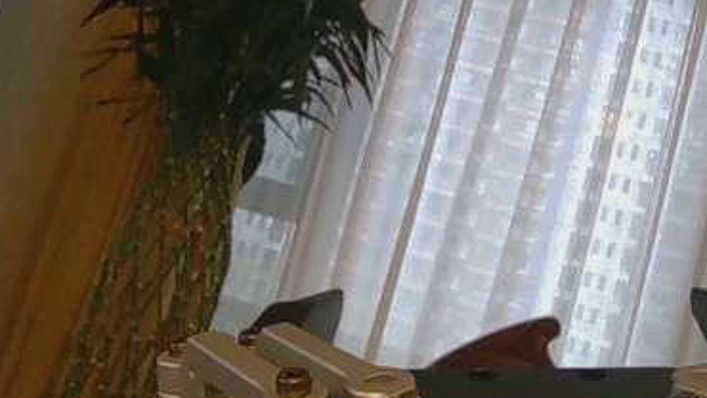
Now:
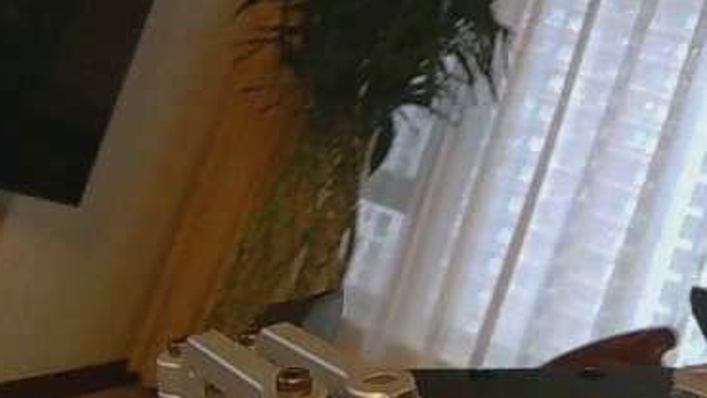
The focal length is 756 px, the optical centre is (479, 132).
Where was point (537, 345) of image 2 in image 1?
[432, 341]
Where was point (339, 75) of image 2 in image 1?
[202, 82]
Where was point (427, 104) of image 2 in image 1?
[298, 108]
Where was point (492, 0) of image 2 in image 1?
out of view
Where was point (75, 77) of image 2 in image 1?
out of view
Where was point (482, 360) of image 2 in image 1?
[374, 364]
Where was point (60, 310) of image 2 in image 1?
out of view
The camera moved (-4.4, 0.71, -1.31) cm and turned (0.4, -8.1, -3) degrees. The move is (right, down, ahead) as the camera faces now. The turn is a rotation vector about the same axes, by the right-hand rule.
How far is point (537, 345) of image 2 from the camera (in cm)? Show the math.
Same point in image 1: (432, 341)
Lens distortion: small
Without the rotation = (432, 341) rotated by (-0.4, 8.1, 3) degrees = (528, 347)
Disparity in x = 528 − 537 = -9 px, too small to triangulate
Estimated depth ≈ 246.8 cm
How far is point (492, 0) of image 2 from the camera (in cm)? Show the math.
Same point in image 1: out of view, so can't triangulate
Estimated depth ≈ 206.9 cm
